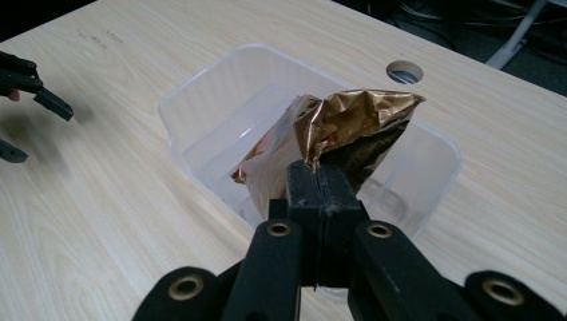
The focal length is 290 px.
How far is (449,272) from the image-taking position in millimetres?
254

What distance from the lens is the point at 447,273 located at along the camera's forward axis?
9.98 inches

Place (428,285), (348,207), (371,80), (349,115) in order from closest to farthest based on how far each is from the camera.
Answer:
(428,285) → (348,207) → (349,115) → (371,80)

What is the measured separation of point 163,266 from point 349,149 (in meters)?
0.235

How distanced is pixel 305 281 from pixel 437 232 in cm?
24.3

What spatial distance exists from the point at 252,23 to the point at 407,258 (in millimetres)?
500

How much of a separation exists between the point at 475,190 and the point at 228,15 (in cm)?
45.8

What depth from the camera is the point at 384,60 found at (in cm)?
41.7

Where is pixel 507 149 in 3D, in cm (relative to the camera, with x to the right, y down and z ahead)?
(25.1, -1.2, 32.3)

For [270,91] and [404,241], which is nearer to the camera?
[404,241]

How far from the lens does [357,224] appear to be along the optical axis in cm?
7.7

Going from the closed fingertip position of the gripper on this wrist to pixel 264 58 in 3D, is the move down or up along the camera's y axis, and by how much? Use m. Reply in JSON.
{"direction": "up", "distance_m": 0.116}

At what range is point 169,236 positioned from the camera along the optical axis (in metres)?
0.287

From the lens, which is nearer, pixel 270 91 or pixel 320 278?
pixel 320 278

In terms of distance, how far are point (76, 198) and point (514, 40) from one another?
5.545ft

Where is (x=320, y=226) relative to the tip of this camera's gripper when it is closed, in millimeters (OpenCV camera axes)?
(1, 11, -33)

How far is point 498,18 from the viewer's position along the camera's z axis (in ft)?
4.687

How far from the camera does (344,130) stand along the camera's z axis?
0.360 ft

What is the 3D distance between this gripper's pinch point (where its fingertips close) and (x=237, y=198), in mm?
201

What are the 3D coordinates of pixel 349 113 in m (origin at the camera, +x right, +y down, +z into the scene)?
(0.025, -0.018, 0.110)

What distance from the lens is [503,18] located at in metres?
1.423

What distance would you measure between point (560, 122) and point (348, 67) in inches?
10.16

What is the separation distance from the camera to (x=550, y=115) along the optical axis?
0.343 metres

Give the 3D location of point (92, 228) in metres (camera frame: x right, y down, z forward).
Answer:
(-0.195, 0.070, 0.296)

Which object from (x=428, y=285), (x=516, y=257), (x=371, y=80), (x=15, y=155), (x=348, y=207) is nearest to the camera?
(x=428, y=285)

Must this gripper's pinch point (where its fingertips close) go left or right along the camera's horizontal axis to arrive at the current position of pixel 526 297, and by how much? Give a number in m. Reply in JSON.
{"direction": "right", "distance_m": 0.036}

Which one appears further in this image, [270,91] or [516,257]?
[270,91]
